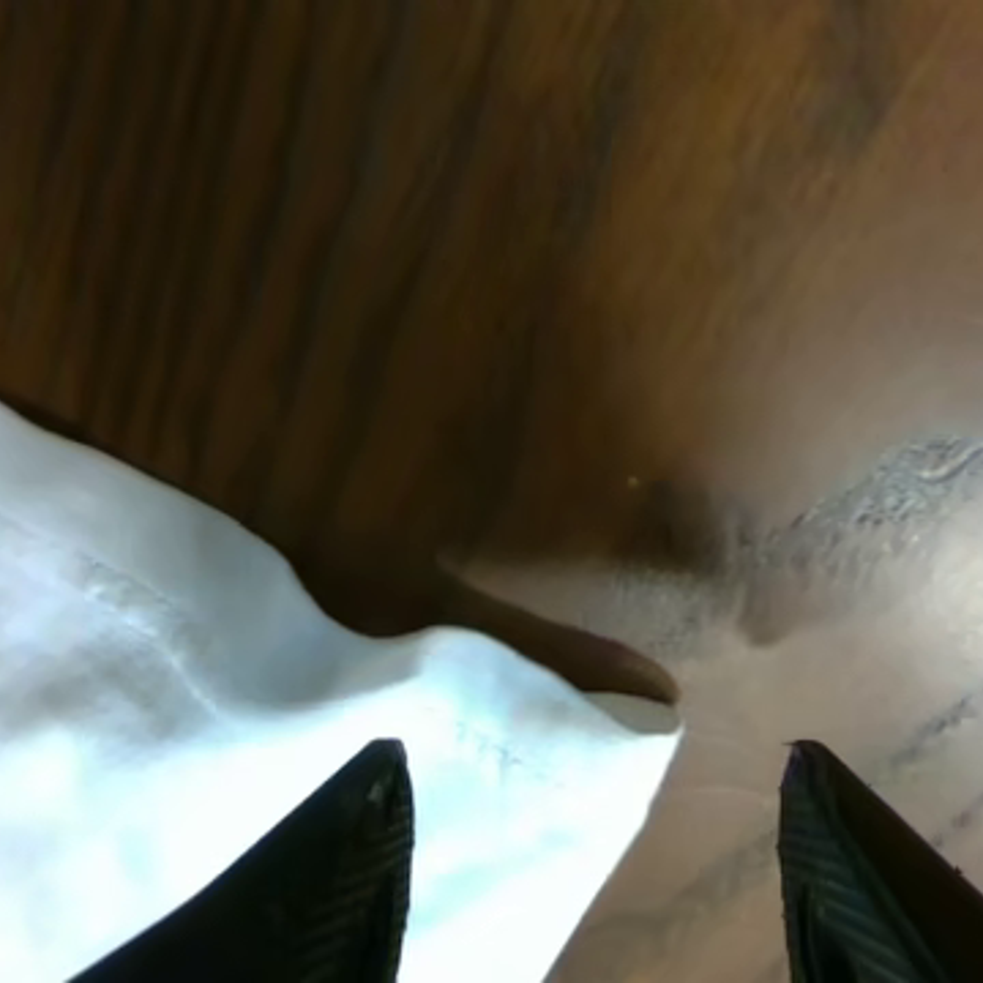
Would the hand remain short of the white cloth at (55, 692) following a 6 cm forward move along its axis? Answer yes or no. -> No
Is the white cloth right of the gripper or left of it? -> Left
